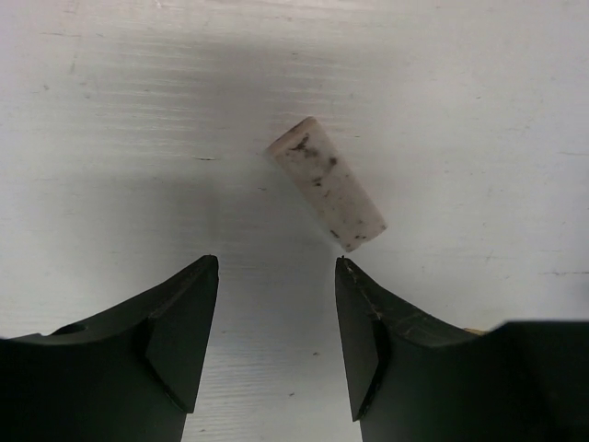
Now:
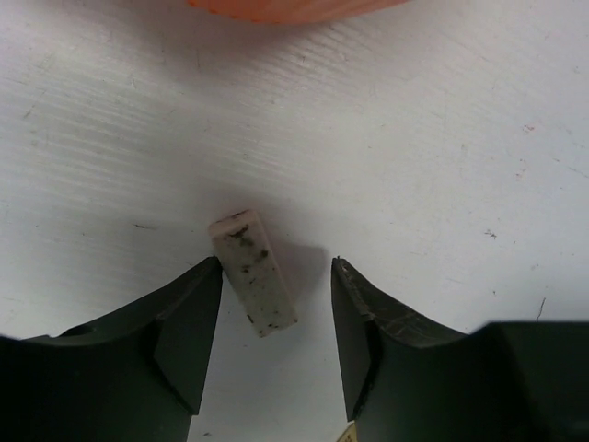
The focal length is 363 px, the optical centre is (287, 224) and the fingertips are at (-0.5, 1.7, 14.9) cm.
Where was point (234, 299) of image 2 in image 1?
[313, 216]
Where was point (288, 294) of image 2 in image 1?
[370, 200]
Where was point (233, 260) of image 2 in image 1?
[301, 175]
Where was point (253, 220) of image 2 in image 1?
[313, 127]
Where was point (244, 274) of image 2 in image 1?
[317, 188]
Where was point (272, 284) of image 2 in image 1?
[350, 193]
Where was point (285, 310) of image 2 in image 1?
[370, 218]
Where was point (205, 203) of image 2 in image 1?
[260, 121]
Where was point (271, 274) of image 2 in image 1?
[346, 182]
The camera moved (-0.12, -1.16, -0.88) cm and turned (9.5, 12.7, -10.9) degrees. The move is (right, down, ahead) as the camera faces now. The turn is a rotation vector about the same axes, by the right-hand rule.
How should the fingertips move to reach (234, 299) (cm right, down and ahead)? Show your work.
In image 1: (313, 216)
Lens distortion: small
Without the rotation = (313, 216) rotated by (-9.5, -12.7, 10.9) degrees = (227, 274)
Shift in y = 274 - 299 = -25 px
Pixels from centre = 274 - 224 = 50 px
Depth = (focal length * move down - pixels from centre * move ahead) / shift = (363 * (-1.16) - 50 * (-0.88)) / (-25) = (-421.08 - (-44)) / (-25) = -377.08 / (-25) = 15.1 cm
Right of the camera = (x - centre x) * depth / focal length = (234 - 287) * 15.1 / 363 = -2.2 cm
Down from the camera = (y - centre y) * depth / focal length = (299 - 224) * 15.1 / 363 = 3.1 cm
Offset = (right, down, depth) - fingertips = (-2.2, 3.1, 15.1) - (-0.5, 1.7, 14.9) = (-1.7, 1.4, 0.2) cm
Would closing now pinch that exact spot? maybe
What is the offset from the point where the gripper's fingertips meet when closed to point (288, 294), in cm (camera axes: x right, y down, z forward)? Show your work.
In image 1: (370, 200)
Lens distortion: small
Without the rotation = (370, 200) rotated by (-9.5, -12.7, 10.9) degrees = (286, 268)
Shift in y = 268 - 294 = -26 px
Pixels from centre = 268 - 224 = 44 px
Depth = (focal length * move down - pixels from centre * move ahead) / shift = (363 * (-1.16) - 44 * (-0.88)) / (-26) = (-421.08 - (-38.72)) / (-26) = -382.36 / (-26) = 14.7 cm
Right of the camera = (x - centre x) * depth / focal length = (288 - 287) * 14.7 / 363 = 0.0 cm
Down from the camera = (y - centre y) * depth / focal length = (294 - 224) * 14.7 / 363 = 2.8 cm
Offset = (right, down, depth) - fingertips = (0.0, 2.8, 14.7) - (-0.5, 1.7, 14.9) = (0.5, 1.1, -0.2) cm
Would closing now pinch that exact spot? yes
